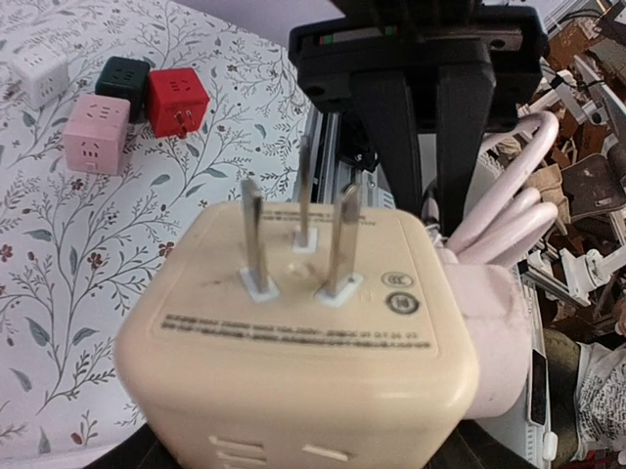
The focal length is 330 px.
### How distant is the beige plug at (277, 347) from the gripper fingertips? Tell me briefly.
The separation between the fingertips and the beige plug at (277, 347) measures 2.4 in.

